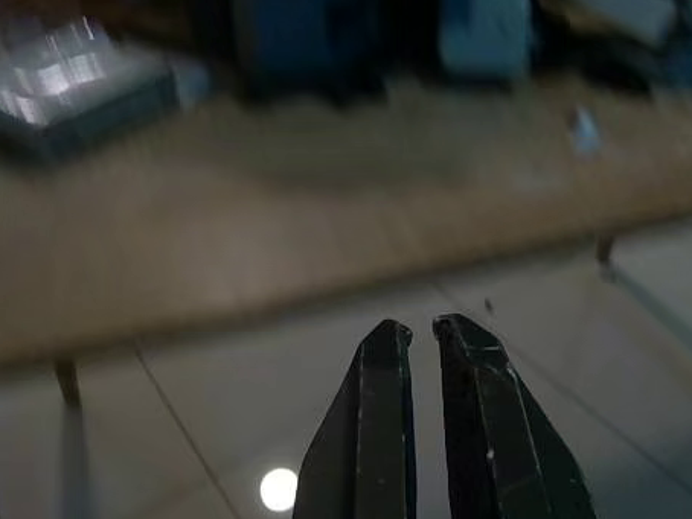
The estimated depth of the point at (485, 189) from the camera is 13 in.
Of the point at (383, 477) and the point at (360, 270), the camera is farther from the point at (360, 270).
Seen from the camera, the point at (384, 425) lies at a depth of 3 in.
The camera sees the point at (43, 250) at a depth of 11 in.
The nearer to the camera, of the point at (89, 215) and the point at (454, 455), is the point at (454, 455).
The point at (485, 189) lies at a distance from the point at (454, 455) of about 10 in.
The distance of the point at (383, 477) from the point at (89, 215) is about 10 in.
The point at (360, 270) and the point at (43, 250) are 6 in apart.
